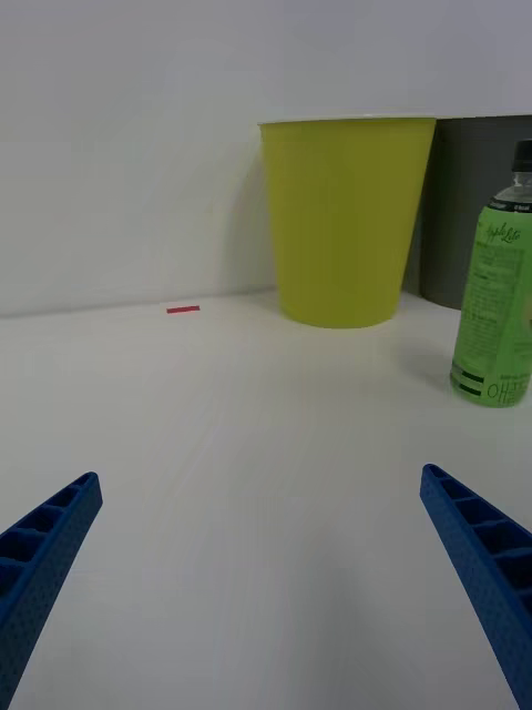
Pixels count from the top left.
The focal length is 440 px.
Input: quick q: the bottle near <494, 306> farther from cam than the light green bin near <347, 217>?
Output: nope
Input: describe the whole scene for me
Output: a white surface sits in front of a white wall, with a yellow-green bin near the back and a dark grey one partly in view behind it on the right. a green bottle with a black cap stands at the right edge, and there's a small red strip near the wall on the left. two blue gripper fingers reach in from the lower left and right.
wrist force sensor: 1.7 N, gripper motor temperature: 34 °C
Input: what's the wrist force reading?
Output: 1.7 N
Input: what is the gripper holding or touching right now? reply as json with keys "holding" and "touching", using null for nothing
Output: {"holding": null, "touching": null}
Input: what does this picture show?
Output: a robot gripper's view of a white surface with two bins and a bottle on it.
